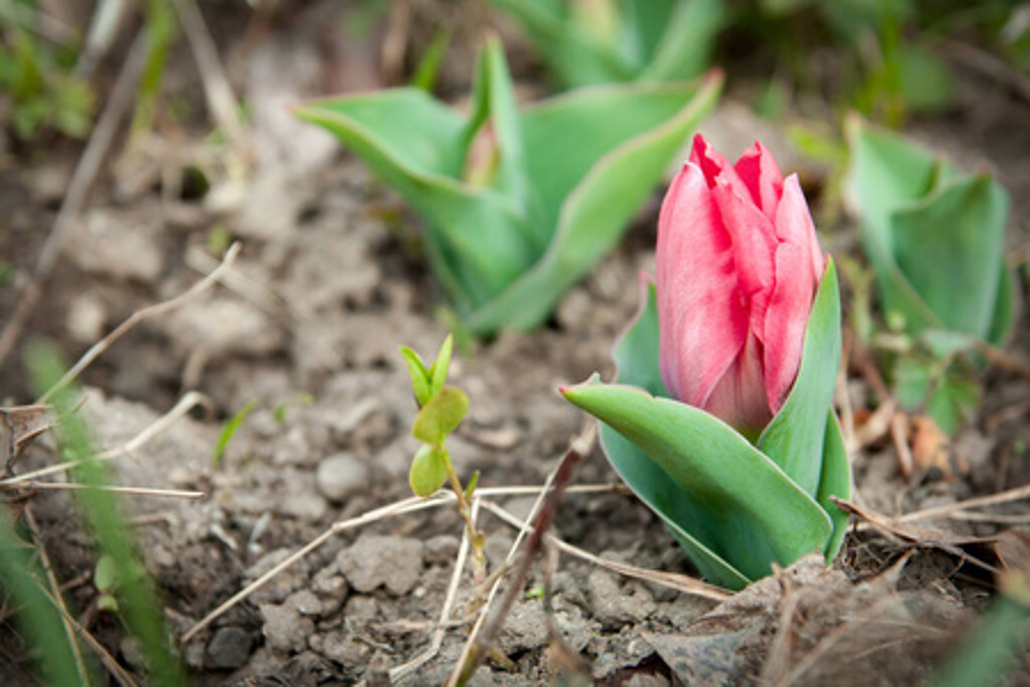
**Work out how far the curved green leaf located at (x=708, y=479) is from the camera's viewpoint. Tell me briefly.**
The curved green leaf located at (x=708, y=479) has a depth from the camera of 24.9 cm.

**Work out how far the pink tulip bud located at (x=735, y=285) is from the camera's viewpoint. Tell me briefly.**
The pink tulip bud located at (x=735, y=285) has a depth from the camera of 23.9 cm.

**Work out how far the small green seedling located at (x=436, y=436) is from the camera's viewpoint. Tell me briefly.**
The small green seedling located at (x=436, y=436) has a depth from the camera of 25.5 cm.

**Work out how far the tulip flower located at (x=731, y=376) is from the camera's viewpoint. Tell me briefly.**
The tulip flower located at (x=731, y=376) has a depth from the camera of 24.8 cm.

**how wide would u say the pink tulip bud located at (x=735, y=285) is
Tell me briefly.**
Width-wise, the pink tulip bud located at (x=735, y=285) comes in at 2.7 cm.

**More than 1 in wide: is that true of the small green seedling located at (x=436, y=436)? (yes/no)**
No

